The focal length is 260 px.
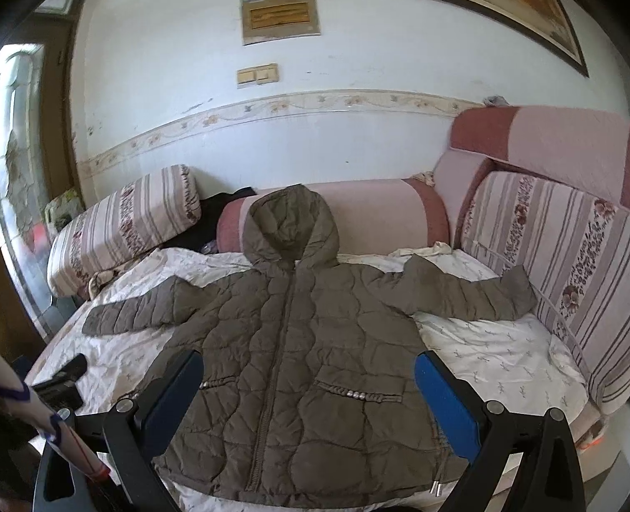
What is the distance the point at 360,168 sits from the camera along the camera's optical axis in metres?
1.051

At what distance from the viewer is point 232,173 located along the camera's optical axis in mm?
1049

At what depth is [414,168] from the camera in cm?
104.5

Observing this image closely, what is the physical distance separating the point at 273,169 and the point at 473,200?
804mm

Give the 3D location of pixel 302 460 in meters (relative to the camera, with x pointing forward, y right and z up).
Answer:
(0.246, -0.015, -0.255)

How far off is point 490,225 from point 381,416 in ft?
2.217

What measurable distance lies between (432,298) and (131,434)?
56.0 centimetres

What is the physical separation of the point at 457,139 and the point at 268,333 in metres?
1.059

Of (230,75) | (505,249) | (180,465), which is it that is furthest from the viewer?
(230,75)

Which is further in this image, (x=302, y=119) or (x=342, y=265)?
(x=302, y=119)

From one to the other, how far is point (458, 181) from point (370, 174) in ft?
1.255

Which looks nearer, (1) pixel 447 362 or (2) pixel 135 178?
(1) pixel 447 362

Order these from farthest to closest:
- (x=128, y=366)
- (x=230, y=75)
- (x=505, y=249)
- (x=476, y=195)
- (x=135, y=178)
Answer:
(x=135, y=178) → (x=230, y=75) → (x=476, y=195) → (x=505, y=249) → (x=128, y=366)

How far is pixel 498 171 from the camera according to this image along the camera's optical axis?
2.170 feet

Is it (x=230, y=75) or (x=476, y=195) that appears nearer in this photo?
(x=476, y=195)

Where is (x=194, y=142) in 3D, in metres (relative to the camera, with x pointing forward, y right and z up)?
(0.982, -0.532, 0.519)

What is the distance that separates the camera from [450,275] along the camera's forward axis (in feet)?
1.996

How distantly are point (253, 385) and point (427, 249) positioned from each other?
69.6cm

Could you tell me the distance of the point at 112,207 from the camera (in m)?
0.794

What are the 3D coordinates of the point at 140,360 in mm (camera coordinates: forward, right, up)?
(440, -392, -226)

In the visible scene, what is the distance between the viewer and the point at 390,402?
1.047ft

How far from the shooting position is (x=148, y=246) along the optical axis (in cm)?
81.3

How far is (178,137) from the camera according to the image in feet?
3.170
